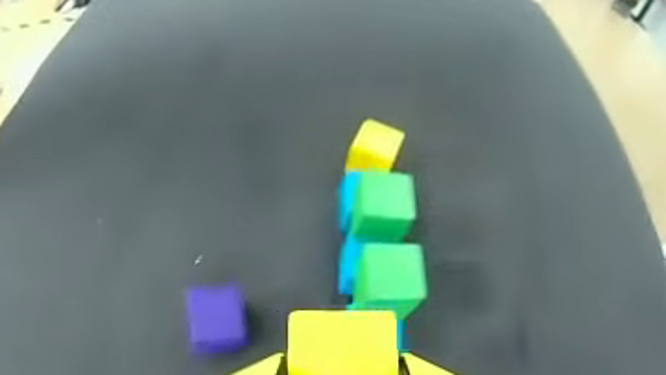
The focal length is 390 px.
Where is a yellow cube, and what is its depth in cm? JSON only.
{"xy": [345, 364], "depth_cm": 9.4}
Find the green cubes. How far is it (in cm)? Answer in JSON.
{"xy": [388, 274], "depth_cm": 19.0}
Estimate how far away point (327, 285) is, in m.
0.244
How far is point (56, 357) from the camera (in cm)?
18.0
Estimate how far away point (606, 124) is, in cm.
40.7
